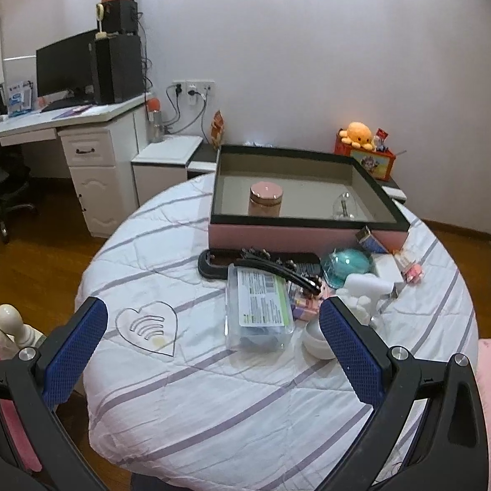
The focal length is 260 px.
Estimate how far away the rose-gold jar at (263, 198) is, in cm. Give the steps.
Actual size ≈ 4.3 cm
Edge pixels: (249, 197), (281, 201)
Apparent size = sqrt((281 - 249)^2 + (201 - 197)^2) = 32 px
Depth = focal length * actual size / apparent size = 260 * 4.3 / 32 = 34.9 cm
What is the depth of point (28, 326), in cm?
46.1
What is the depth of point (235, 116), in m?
1.406
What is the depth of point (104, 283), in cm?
27.9
